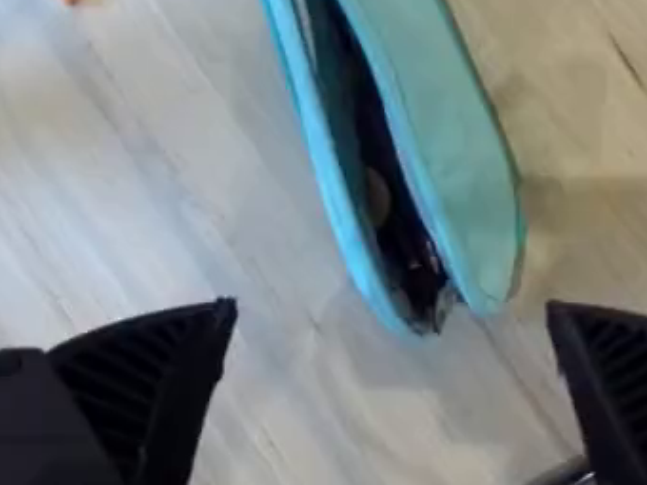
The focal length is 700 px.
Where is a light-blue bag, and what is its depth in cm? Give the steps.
Location: (404, 137)
Endpoints: (304, 137), (477, 77)
Apparent size = √((477 − 304)² + (137 − 77)²) = 183 px
True size ≈ 7.8 cm
Distance from the camera = focal length × true size / apparent size = 700 × 7.8 / 183 = 29.8 cm
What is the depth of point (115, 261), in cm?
40.6
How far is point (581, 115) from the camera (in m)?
0.35
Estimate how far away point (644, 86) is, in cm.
34.0
